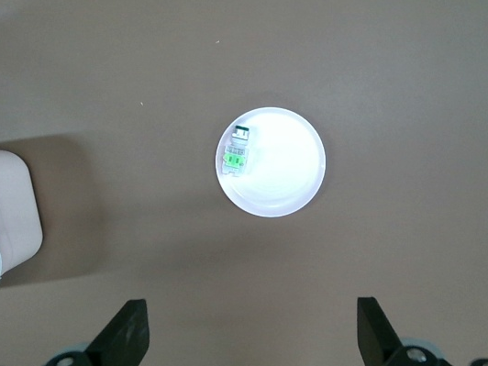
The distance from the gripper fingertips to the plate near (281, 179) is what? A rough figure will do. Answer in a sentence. From the end effector fingertips to the plate it is 0.45 m.
